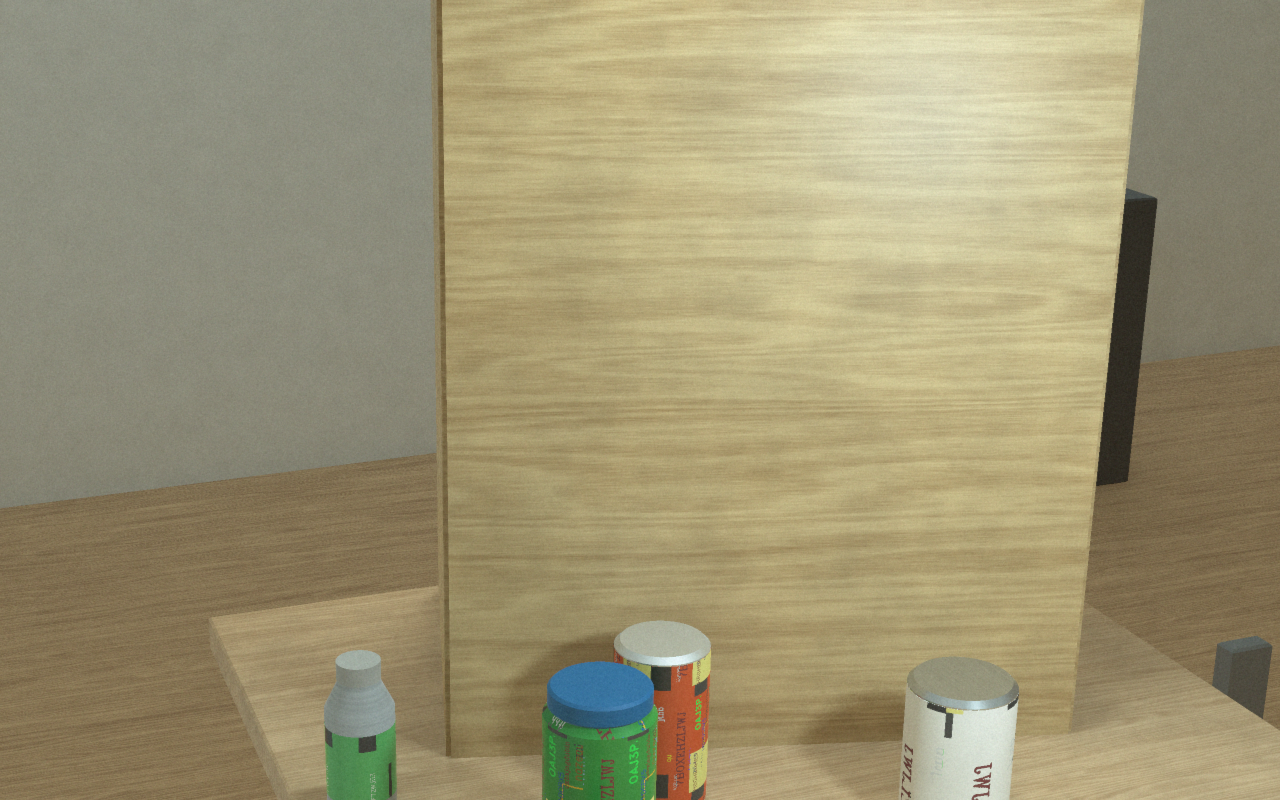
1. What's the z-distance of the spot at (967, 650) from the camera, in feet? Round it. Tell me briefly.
Its depth is about 5 feet.
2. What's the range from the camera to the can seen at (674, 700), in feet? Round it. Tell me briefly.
Roughly 4 feet from the viewpoint.
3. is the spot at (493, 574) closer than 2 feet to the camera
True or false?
false
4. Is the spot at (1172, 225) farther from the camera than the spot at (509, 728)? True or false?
true
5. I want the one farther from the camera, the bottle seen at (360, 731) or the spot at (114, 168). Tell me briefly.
I think the spot at (114, 168).
